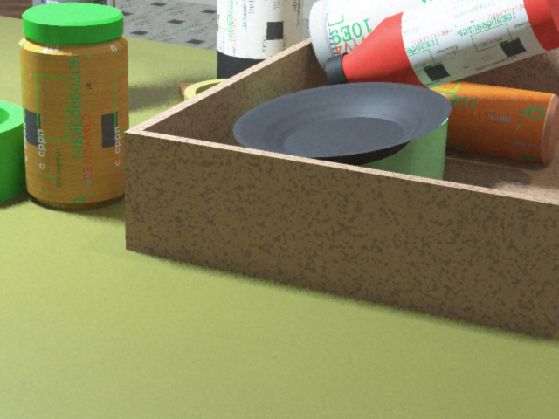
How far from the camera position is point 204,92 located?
0.764 m

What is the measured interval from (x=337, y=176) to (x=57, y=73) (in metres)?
0.208

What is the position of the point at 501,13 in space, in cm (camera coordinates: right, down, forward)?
(14.7, -13.0, 76.4)

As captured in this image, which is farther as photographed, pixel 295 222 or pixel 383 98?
pixel 383 98

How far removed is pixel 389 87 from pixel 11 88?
1.324 ft

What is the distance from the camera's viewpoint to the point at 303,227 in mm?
651

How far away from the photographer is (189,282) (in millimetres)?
663

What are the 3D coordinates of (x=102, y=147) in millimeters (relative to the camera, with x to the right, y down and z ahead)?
(-115, -40, 752)

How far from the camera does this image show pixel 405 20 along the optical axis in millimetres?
803

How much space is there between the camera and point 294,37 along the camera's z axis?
1.014 metres

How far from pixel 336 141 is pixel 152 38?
184.52 inches

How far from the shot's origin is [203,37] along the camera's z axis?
5.395 m

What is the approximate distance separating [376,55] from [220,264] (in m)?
0.218

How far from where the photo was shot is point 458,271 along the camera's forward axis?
2.039 feet

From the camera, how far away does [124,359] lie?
576mm

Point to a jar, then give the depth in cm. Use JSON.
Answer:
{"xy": [74, 104], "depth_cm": 73.4}

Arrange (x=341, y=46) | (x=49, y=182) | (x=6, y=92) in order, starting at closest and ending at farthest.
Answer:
1. (x=49, y=182)
2. (x=341, y=46)
3. (x=6, y=92)
